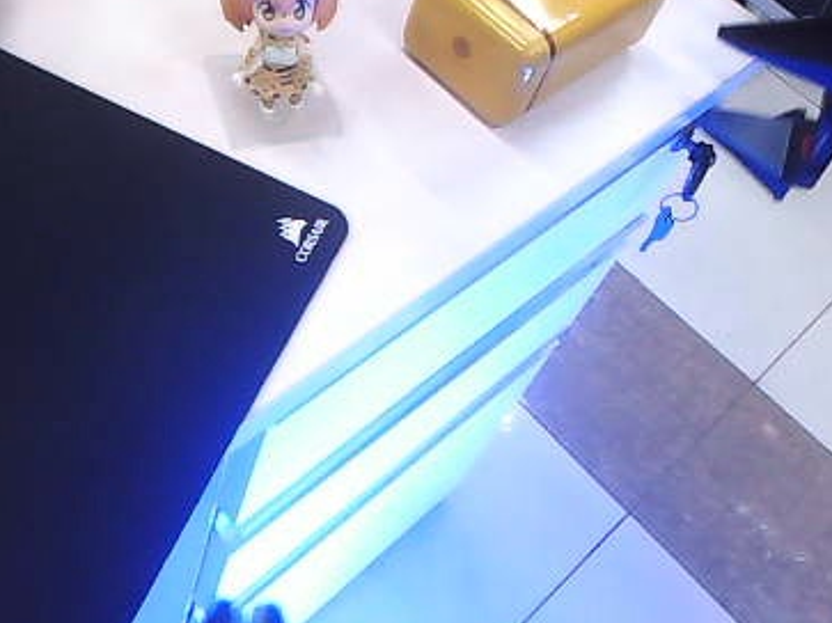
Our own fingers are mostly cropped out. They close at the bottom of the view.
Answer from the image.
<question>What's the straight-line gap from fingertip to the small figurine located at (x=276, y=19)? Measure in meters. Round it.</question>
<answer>Around 0.41 m to the small figurine located at (x=276, y=19).</answer>
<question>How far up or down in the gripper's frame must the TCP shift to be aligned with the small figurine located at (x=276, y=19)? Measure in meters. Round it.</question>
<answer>The up/down offset of the small figurine located at (x=276, y=19) from the tool axis, in the gripper's frame, is 0.08 m down.</answer>
